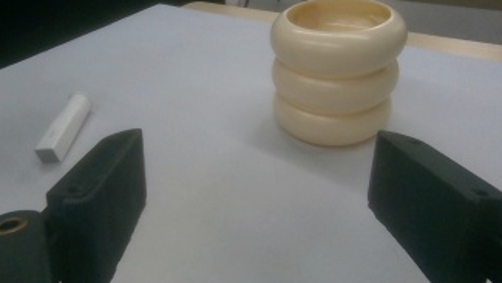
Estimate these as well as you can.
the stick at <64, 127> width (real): 2.5 cm
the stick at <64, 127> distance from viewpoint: 31.9 cm
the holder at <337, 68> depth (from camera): 23.9 cm
